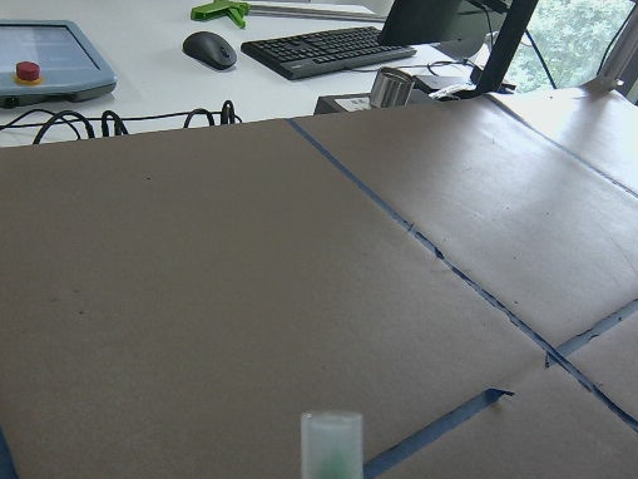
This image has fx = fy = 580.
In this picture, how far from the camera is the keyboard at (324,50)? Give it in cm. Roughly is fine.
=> 118 cm.
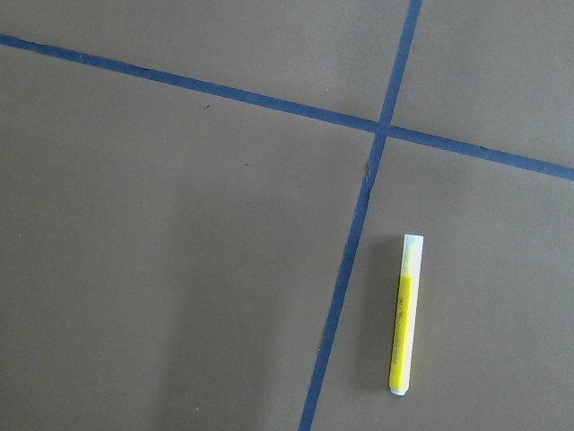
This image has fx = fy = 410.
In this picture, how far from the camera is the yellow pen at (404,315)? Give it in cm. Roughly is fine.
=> 35 cm.
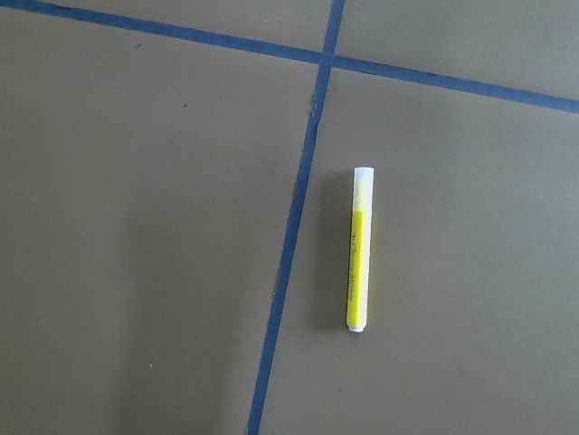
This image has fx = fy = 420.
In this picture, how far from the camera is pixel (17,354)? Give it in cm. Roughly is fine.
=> 36 cm.
